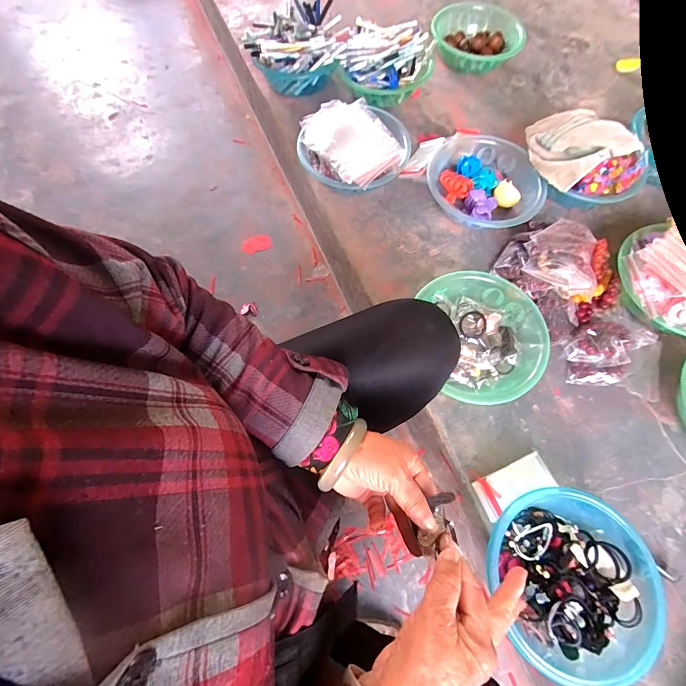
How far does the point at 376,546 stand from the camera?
714mm

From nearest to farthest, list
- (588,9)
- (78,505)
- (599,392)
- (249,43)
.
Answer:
1. (78,505)
2. (599,392)
3. (249,43)
4. (588,9)

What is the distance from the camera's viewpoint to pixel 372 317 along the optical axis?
0.431m

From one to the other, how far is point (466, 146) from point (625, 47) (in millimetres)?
679

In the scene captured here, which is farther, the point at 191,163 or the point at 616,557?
the point at 191,163

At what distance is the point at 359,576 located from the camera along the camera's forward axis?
693mm

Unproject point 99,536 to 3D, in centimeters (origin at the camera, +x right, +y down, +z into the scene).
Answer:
(-10.3, 8.2, 15.2)

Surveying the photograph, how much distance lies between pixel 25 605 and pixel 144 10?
76.60 inches

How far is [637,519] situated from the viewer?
57.4cm

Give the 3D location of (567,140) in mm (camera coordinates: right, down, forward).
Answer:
(437, -395, 698)

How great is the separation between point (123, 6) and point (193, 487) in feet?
6.621

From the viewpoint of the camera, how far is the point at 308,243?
971mm

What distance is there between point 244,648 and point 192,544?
56 mm

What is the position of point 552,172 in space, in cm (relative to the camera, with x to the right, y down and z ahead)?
(41.3, -33.6, 70.8)

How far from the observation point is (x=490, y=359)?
0.619m

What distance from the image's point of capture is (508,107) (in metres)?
0.877

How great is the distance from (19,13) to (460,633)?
236.0cm

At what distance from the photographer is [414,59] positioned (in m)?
0.806

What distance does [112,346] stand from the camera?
7.90 inches

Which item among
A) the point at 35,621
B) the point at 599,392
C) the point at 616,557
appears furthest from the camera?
the point at 599,392

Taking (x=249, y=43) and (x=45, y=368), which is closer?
(x=45, y=368)

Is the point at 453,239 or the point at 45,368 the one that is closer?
the point at 45,368

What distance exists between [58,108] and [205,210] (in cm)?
75.5
